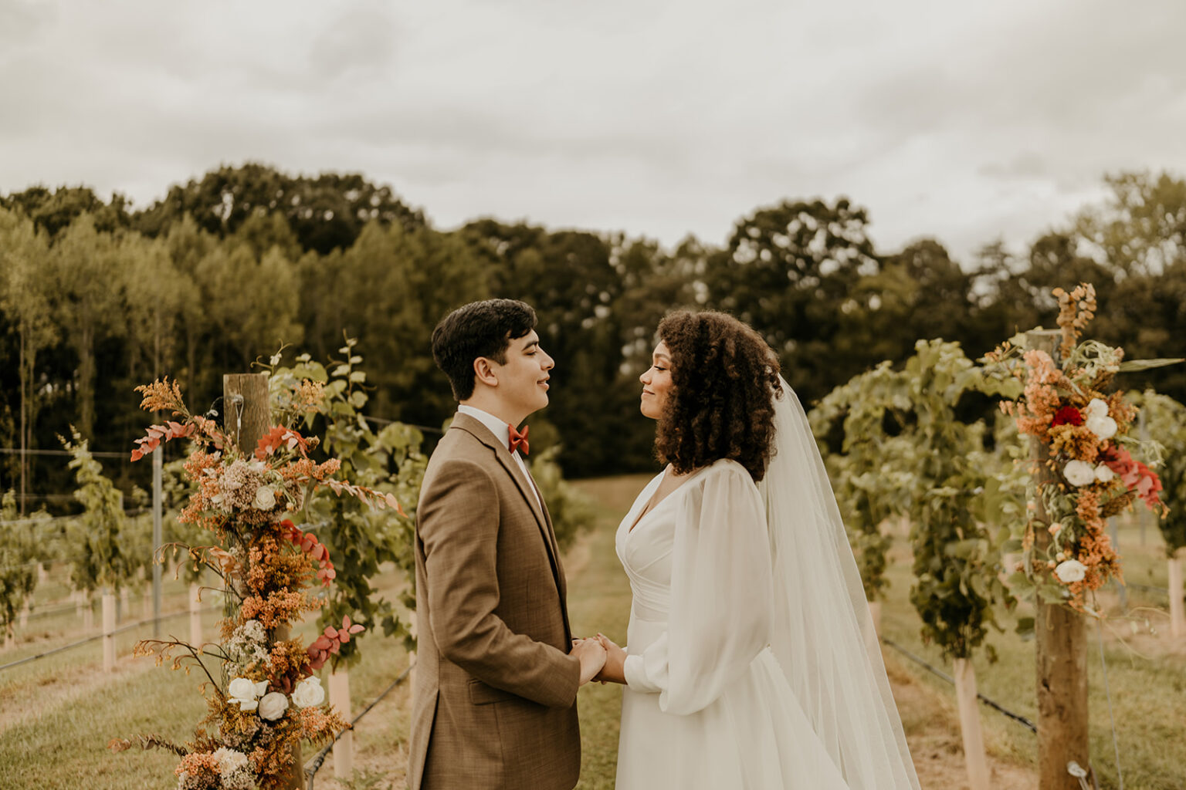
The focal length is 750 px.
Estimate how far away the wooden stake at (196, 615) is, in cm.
402.3
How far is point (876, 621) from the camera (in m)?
6.590
